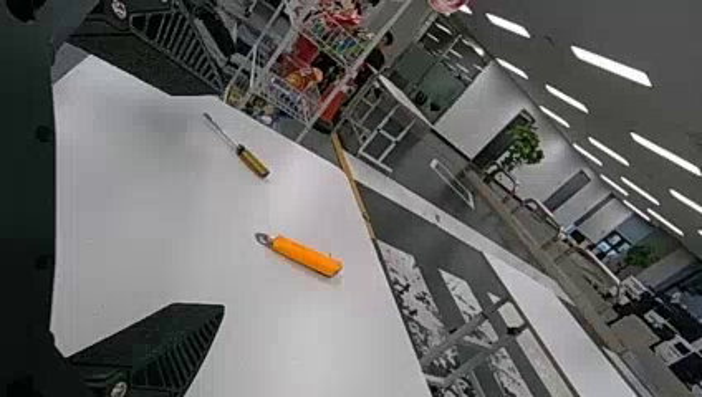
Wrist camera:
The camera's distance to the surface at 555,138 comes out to 25 ft.
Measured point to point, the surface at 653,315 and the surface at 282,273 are 28 ft apart.
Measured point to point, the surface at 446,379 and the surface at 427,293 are 3 ft apart.
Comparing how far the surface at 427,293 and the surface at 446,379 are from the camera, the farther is the surface at 427,293.
